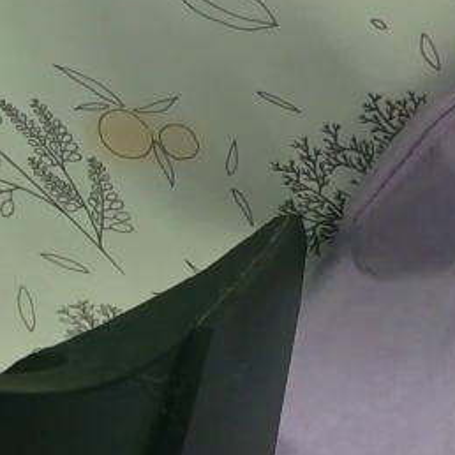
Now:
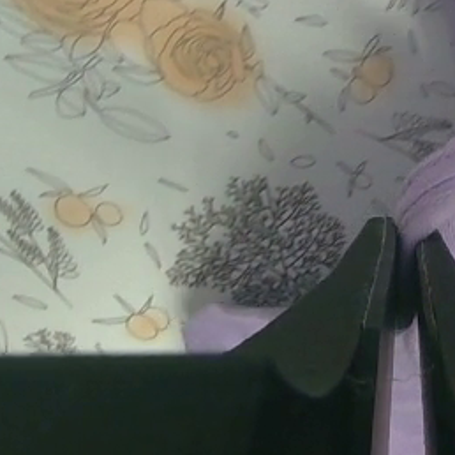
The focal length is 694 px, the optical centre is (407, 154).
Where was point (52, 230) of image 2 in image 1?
[94, 161]
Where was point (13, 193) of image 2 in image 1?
[34, 103]
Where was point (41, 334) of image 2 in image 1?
[81, 306]
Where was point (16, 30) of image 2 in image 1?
out of view
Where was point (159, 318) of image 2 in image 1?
hidden
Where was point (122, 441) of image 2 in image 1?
on the gripper
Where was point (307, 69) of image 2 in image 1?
out of view
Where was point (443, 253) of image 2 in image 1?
on the gripper
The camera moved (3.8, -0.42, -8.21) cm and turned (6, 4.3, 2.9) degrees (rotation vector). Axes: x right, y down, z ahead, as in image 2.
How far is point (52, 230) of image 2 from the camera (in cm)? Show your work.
Match in image 1: (94, 161)
Lens distortion: small
Without the rotation = (94, 161) rotated by (-6, -4.3, -2.9) degrees = (29, 254)
Disparity in y = 254 - 230 = 24 px
Pixels from centre = 254 - 154 = 100 px
Depth = (focal length × move down - pixels from centre × move ahead) / disparity = (694 × (-0.42) - 100 × (-8.21)) / 24 = (-291.48 - (-821)) / 24 = 529.52 / 24 = 22.1 cm
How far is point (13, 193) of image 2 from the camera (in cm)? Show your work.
Match in image 1: (34, 103)
Lens distortion: too large to triangulate
Depth by eye ≈ 21.5 cm
